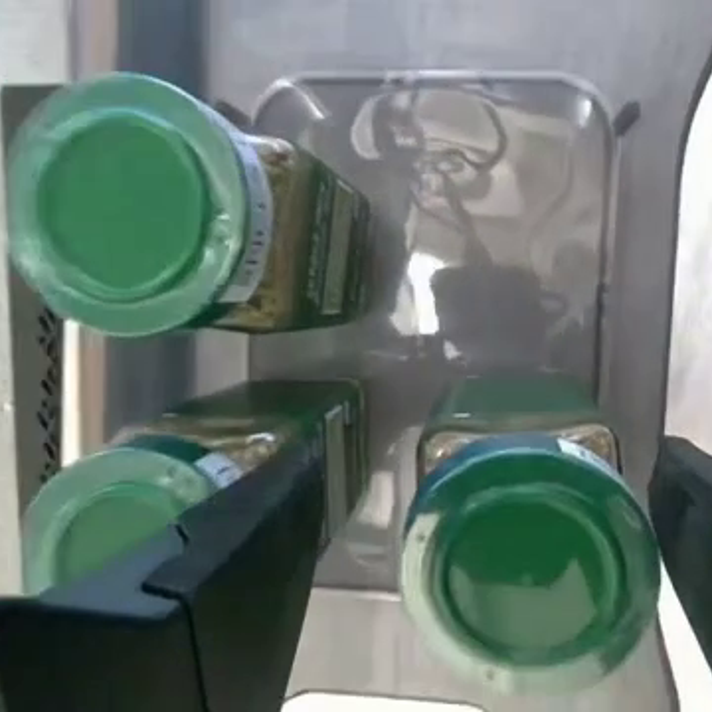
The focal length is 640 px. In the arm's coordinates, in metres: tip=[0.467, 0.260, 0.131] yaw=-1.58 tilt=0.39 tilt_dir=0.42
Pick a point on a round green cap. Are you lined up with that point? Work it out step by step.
Round green cap: pixel (127, 200)
Where the gripper would land: (483, 474)
Error right in the picture: about -0.054 m
Error up in the picture: about 0.045 m
Picture right, in the arm's axes = (cos(yaw), sin(yaw)) = (cos(-1.58), sin(-1.58)) = (-0.009, -1.000)
Picture up, in the arm's axes = (-sin(yaw), cos(yaw)) = (1.000, -0.009)
Move = error right * picture right + error up * picture up = -0.054 * (-0.009, -1.000) + 0.045 * (1.000, -0.009) = (0.045, 0.054) m
New position = tip + move = (0.467, 0.260) + (0.045, 0.054) = (0.512, 0.314) m
Length of the move = sqrt(0.045^2 + 0.054^2) = 0.070 m
Lined up (within 0.02 m)? 0.070 >= 0.02, so no
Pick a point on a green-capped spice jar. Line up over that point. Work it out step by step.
Green-capped spice jar: pixel (531, 560)
Where the gripper would land: (483, 474)
Error right in the picture: about 0.008 m
Error up in the picture: about -0.012 m
Picture right, in the arm's axes = (cos(yaw), sin(yaw)) = (cos(-1.58), sin(-1.58)) = (-0.009, -1.000)
Picture up, in the arm's axes = (-sin(yaw), cos(yaw)) = (1.000, -0.009)
Move = error right * picture right + error up * picture up = 0.008 * (-0.009, -1.000) + (-0.012) * (1.000, -0.009) = (-0.012, -0.008) m
New position = tip + move = (0.467, 0.260) + (-0.012, -0.008) = (0.455, 0.252) m
Length of the move = sqrt((-0.012)^2 + (-0.008)^2) = 0.014 m
Lined up before the move (within 0.02 m)? 0.014 < 0.02, so yes
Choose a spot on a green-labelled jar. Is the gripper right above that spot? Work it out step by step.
Green-labelled jar: pixel (188, 226)
Where the gripper would land: (483, 474)
Error right in the picture: about -0.044 m
Error up in the picture: about 0.041 m
Picture right, in the arm's axes = (cos(yaw), sin(yaw)) = (cos(-1.58), sin(-1.58)) = (-0.009, -1.000)
Picture up, in the arm's axes = (-sin(yaw), cos(yaw)) = (1.000, -0.009)
Move = error right * picture right + error up * picture up = -0.044 * (-0.009, -1.000) + 0.041 * (1.000, -0.009) = (0.041, 0.044) m
New position = tip + move = (0.467, 0.260) + (0.041, 0.044) = (0.508, 0.304) m
Length of the move = sqrt(0.041^2 + 0.044^2) = 0.060 m
Lined up (within 0.02 m)? 0.060 >= 0.02, so no
